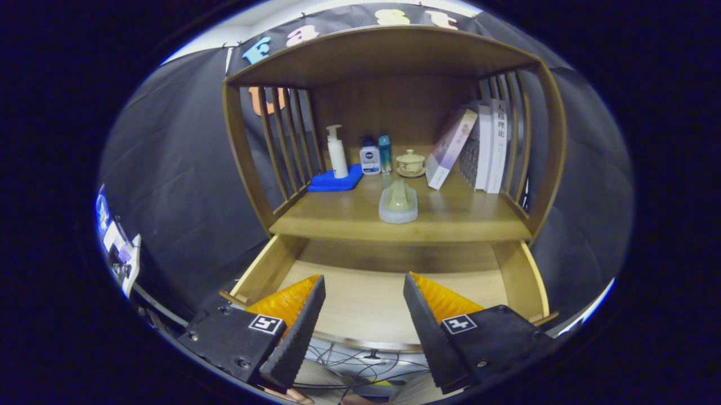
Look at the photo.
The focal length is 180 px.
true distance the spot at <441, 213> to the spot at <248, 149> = 0.402 m.
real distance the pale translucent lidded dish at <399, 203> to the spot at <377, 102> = 0.373 m.
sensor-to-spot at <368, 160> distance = 0.534 m.
